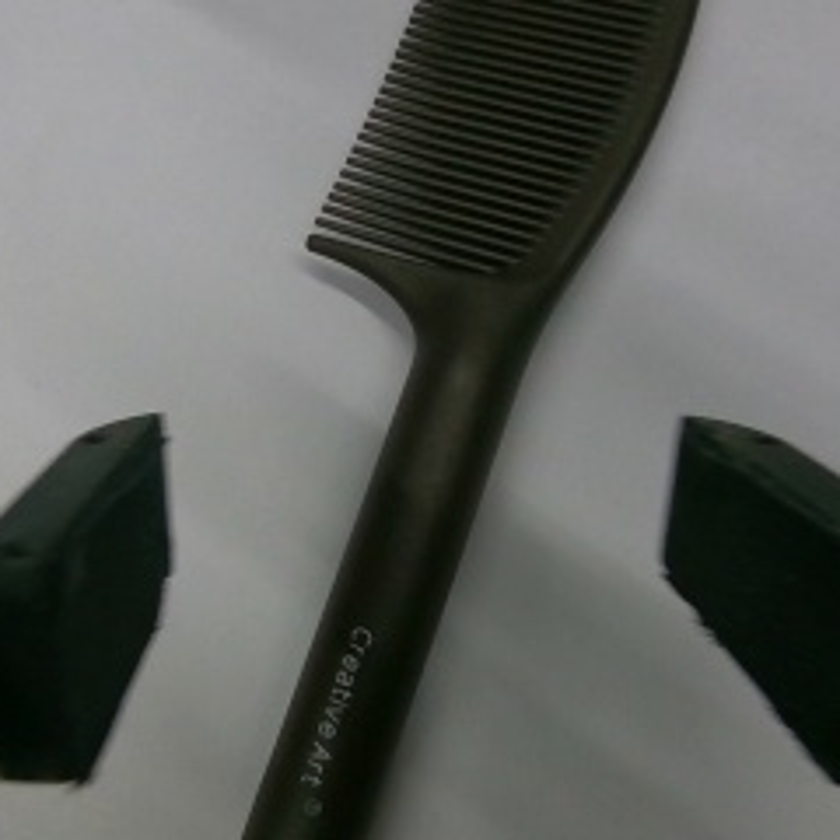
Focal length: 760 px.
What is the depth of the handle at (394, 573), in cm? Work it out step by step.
Actual size ≈ 1.7 cm
Edges: (345, 557), (445, 590)
Apparent size = √((445 − 345)² + (590 − 557)²) = 105 px
Depth = focal length × actual size / apparent size = 760 × 1.7 / 105 = 12.3 cm
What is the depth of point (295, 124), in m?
0.150
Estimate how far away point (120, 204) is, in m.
0.151
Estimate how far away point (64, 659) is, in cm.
6.6
